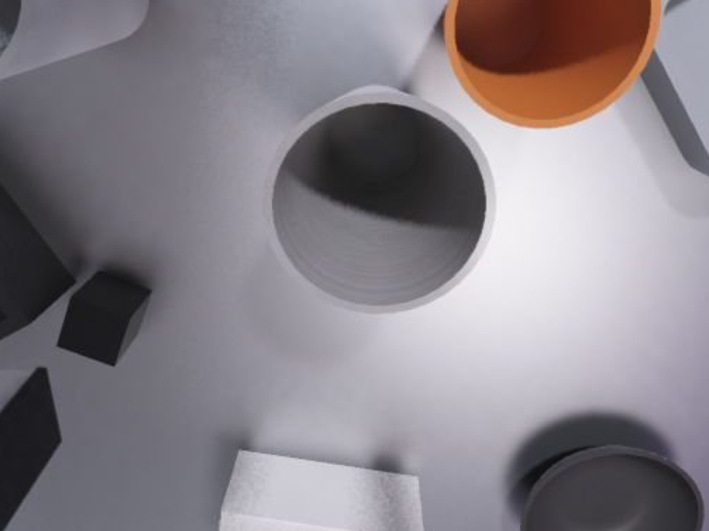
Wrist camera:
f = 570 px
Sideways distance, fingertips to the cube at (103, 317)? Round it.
13 cm left

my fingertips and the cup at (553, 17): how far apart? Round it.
21 cm

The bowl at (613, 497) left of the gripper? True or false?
false

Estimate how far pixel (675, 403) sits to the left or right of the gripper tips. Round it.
17 cm right

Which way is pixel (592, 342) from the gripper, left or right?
right

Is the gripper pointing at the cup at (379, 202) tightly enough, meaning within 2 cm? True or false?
false

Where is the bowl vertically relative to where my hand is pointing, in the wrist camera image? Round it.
23 cm down

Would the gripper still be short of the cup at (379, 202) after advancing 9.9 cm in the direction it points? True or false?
true

